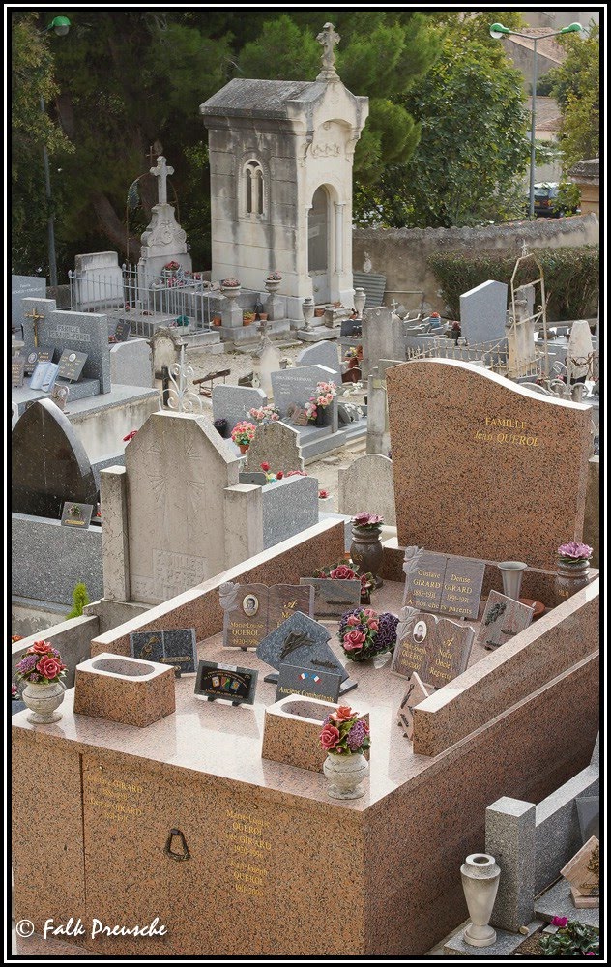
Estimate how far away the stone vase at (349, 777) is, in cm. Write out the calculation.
Edge pixels: (346, 755), (346, 800)
True size ≈ 21.0 cm
Size in the image = 800 - 755 = 45 px
Focal length ≈ 1460 px
Depth = focal length · true size / size in the image = 1460 · 21.0 / 45 = 681.3 cm
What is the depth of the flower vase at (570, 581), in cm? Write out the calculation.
Edge pixels: (559, 560), (559, 603)
True size ≈ 27.4 cm
Size in the image = 603 - 560 = 43 px
Depth = focal length · true size / size in the image = 1460 · 27.4 / 43 = 930.3 cm
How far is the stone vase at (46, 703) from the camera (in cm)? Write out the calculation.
Edge pixels: (22, 697), (64, 697)
True size ≈ 22.4 cm
Size in the image = 64 - 22 = 42 px
Depth = focal length · true size / size in the image = 1460 · 22.4 / 42 = 778.7 cm
